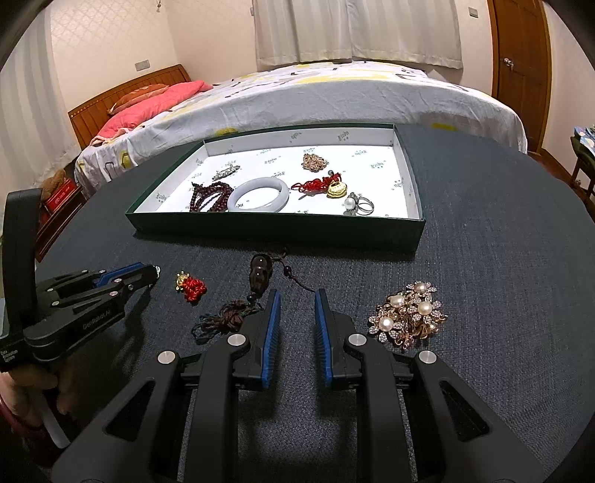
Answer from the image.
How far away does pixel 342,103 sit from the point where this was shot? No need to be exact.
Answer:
That's 459 millimeters.
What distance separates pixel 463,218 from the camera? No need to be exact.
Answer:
I'd say 182 millimeters.
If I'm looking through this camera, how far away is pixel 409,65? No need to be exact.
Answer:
Roughly 1215 millimeters.
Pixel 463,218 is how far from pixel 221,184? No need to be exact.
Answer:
Roughly 281 millimeters in a straight line.
